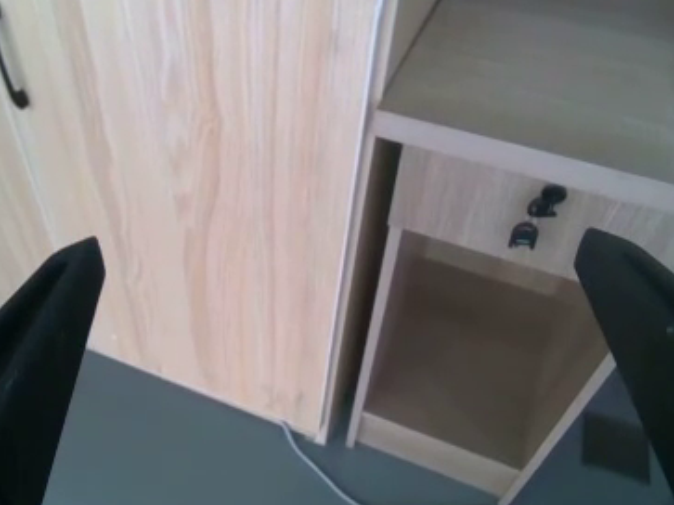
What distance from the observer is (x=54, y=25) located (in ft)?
2.068

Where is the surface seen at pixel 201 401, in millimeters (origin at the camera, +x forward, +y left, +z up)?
(1133, 258, -285)

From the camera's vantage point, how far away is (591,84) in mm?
636

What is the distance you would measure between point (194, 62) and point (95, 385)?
0.765 metres

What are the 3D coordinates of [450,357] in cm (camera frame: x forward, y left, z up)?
(109.2, -19.7, -18.7)

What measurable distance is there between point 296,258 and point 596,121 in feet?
1.157

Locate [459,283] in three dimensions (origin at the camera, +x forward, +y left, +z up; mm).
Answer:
(1199, -232, -61)

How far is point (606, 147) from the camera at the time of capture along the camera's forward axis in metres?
0.566

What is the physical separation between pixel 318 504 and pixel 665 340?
3.344 ft

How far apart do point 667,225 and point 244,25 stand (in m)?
0.421

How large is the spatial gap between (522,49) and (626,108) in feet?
0.416

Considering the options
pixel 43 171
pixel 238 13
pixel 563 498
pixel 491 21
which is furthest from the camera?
pixel 563 498

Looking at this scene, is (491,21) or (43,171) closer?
(491,21)

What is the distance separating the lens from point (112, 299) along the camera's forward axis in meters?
0.965

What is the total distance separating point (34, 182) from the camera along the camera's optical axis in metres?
0.835

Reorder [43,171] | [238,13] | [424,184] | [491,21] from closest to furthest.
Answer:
[238,13]
[424,184]
[491,21]
[43,171]

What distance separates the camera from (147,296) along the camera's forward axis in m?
0.929

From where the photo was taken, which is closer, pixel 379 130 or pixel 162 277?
pixel 379 130

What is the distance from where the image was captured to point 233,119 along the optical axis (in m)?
0.640

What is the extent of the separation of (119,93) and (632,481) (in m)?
1.052

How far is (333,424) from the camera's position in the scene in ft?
3.526

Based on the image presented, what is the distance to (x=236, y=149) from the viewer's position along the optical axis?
66.6 cm

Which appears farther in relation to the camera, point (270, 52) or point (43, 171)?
point (43, 171)
